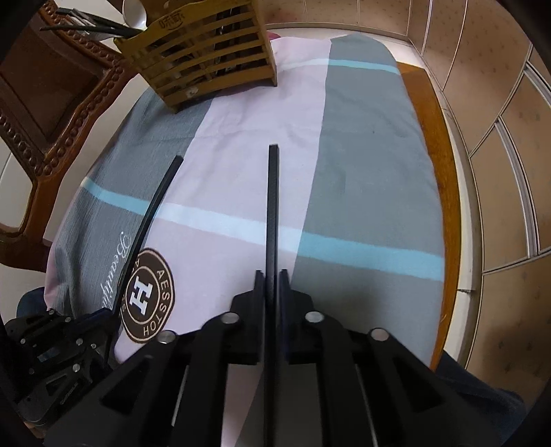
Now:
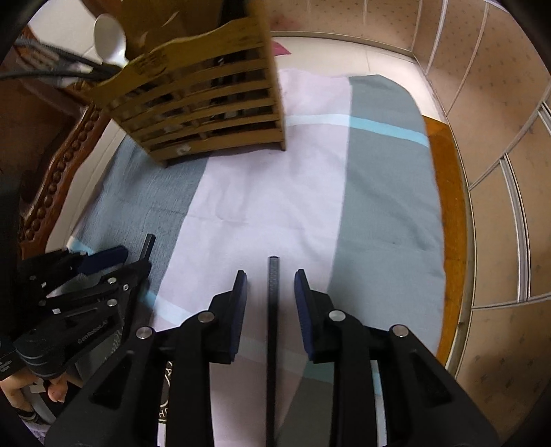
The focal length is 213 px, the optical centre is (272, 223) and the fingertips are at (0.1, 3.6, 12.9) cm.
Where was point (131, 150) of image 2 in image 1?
[145, 106]
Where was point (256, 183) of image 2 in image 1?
[252, 106]
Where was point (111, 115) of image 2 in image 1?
[134, 65]
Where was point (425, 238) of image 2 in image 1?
[403, 128]
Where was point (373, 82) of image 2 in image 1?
[351, 40]
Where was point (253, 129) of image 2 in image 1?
[249, 67]
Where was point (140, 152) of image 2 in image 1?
[153, 106]
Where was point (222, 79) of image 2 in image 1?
[223, 28]
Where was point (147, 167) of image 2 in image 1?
[159, 116]
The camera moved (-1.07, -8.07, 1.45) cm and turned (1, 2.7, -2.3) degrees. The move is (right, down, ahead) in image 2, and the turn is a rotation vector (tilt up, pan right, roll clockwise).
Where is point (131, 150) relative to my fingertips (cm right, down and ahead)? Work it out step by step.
Match in image 1: (145, 106)
Lens distortion: too large to triangulate
Depth by eye ~ 21.6 cm
Right of the camera ~ -18.0 cm
Down from the camera ~ -9.4 cm
From the fingertips = (right, down, depth) - fingertips = (-18.0, -9.4, 21.6) - (0.1, 3.6, 12.9) = (-18.1, -13.0, 8.7) cm
Between the fingers? no
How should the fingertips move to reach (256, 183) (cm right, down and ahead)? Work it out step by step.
Match in image 1: (252, 106)
Lens distortion: too large to triangulate
Depth by eye ~ 17.4 cm
Right of the camera = (x - centre x) * depth / focal length = (256 - 272) * 17.4 / 213 = -1.3 cm
Down from the camera = (y - centre y) * depth / focal length = (183 - 223) * 17.4 / 213 = -3.3 cm
From the fingertips = (right, down, depth) - fingertips = (-1.3, -3.3, 17.4) - (0.1, 3.6, 12.9) = (-1.4, -6.9, 4.5) cm
Between the fingers? no
